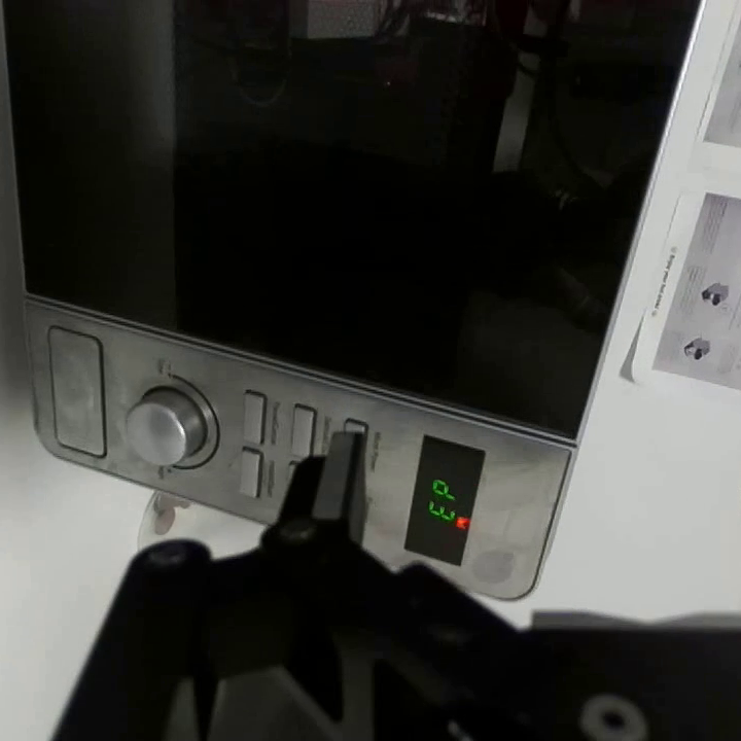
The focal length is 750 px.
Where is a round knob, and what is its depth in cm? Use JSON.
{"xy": [166, 427], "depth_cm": 30.7}
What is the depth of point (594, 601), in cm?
84.1
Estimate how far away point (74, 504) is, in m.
0.427
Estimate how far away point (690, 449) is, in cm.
73.6
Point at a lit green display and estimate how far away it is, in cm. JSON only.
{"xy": [446, 500], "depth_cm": 28.9}
